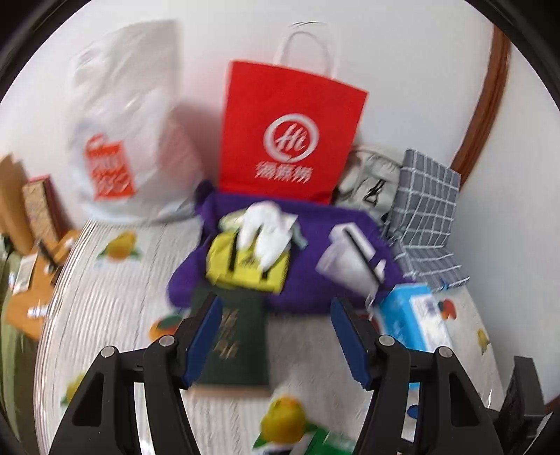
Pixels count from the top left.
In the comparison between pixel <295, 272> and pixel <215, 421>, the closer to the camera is pixel <215, 421>.
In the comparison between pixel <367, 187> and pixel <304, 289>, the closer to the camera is pixel <304, 289>.
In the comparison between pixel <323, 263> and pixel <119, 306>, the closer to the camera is pixel <119, 306>.
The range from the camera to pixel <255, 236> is 0.292 m.
